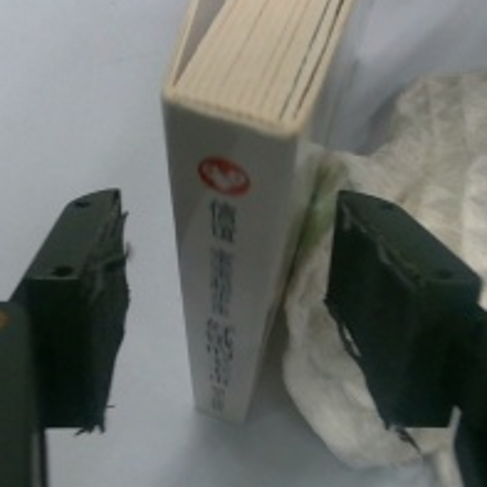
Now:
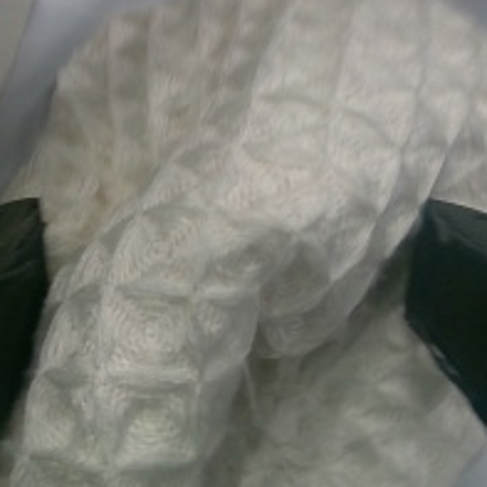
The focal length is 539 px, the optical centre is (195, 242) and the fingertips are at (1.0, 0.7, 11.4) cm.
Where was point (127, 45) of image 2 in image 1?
[440, 92]
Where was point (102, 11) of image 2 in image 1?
[401, 73]
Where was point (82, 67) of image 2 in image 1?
[408, 103]
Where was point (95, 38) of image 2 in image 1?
[421, 86]
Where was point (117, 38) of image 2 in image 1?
[433, 88]
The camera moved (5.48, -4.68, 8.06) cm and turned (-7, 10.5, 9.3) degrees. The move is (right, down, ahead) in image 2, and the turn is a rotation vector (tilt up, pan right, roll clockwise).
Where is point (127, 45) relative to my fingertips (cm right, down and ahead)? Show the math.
Same point in image 1: (440, 92)
Lens distortion: small
With the camera's turn undone = (440, 92) rotated by (7, -10.5, -9.3) degrees = (306, 0)
Disparity in x = 306 − 127 = 179 px
Pixels from centre = 306 − 195 = 111 px
Depth = (focal length × move right − pixels from centre × move ahead) ÷ disparity = (539 × 5.48 − 111 × 8.06) ÷ 179 = (2953.72 − 894.66) ÷ 179 = 2059.06 ÷ 179 = 11.5 cm
Right of the camera = (x − centre x) × depth ÷ focal length = (127 − 195) × 11.5 ÷ 539 = -1.5 cm
Down from the camera = (y − centre y) × depth ÷ focal length = (45 − 242) × 11.5 ÷ 539 = -4.2 cm
From the fingertips = (right, down, depth) − fingertips = (-1.5, -4.2, 11.5) − (1.0, 0.7, 11.4) = (-2.5, -4.9, 0.1) cm
If I closed now, would that point be between the fingertips? no
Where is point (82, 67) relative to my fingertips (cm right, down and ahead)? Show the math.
Same point in image 1: (408, 103)
Lens distortion: small
With the camera's turn undone = (408, 103) rotated by (7, -10.5, -9.3) degrees = (277, 14)
Disparity in x = 277 − 82 = 195 px
Pixels from centre = 277 − 195 = 82 px
Depth = (focal length × move right − pixels from centre × move ahead) ÷ disparity = (539 × 5.48 − 82 × 8.06) ÷ 195 = (2953.72 − 660.92) ÷ 195 = 2292.8 ÷ 195 = 11.8 cm
Right of the camera = (x − centre x) × depth ÷ focal length = (82 − 195) × 11.8 ÷ 539 = -2.5 cm
Down from the camera = (y − centre y) × depth ÷ focal length = (67 − 242) × 11.8 ÷ 539 = -3.8 cm
From the fingertips = (right, down, depth) − fingertips = (-2.5, -3.8, 11.8) − (1.0, 0.7, 11.4) = (-3.5, -4.5, 0.4) cm
If I closed now, would that point be between the fingertips? no
